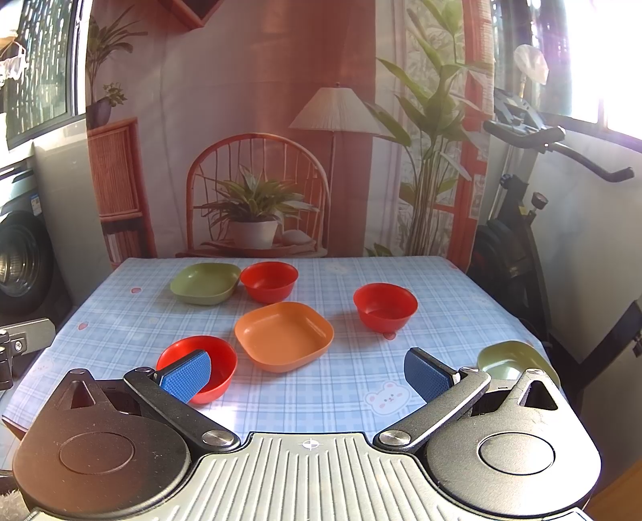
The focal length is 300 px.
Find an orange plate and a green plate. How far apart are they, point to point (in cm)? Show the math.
Orange plate: at (281, 337), depth ≈ 50.0 cm
Green plate: at (504, 360), depth ≈ 41.8 cm
Gap across the image ≈ 38.1 cm
Depth gap = 50.0 - 41.8 = 8.2 cm
Total distance = sqrt(gap across the image^2 + depth gap^2) = sqrt(38.1^2 + 8.2^2) = 39.0 cm
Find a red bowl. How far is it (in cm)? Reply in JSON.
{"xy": [384, 306], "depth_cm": 56.2}
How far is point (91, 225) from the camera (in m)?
1.146
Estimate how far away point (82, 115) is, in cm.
91.0
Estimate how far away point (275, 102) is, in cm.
66.9
